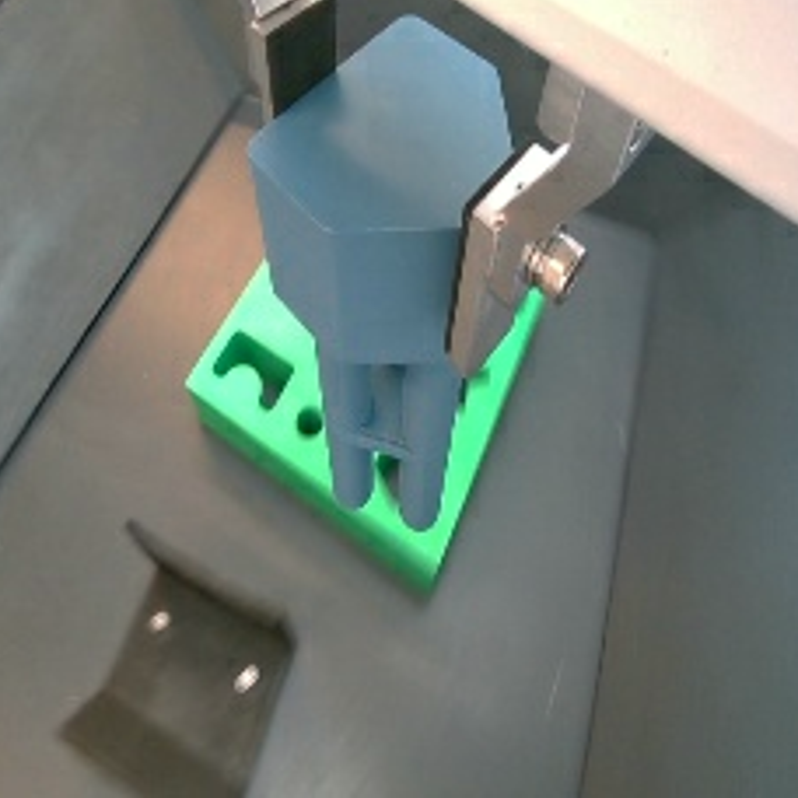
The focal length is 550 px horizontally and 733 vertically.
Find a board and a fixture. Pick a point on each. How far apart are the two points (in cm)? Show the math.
Board: at (271, 376), depth ≈ 48.5 cm
Fixture: at (173, 673), depth ≈ 39.5 cm
Gap across the image ≈ 16.9 cm
Depth gap = 48.5 − 39.5 = 9.0 cm
Distance = √(gap across the image² + depth gap²) = √(16.9² + 9.0²) = 19.1 cm
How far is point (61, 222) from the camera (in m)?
0.52
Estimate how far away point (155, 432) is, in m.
0.48
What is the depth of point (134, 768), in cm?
34.9
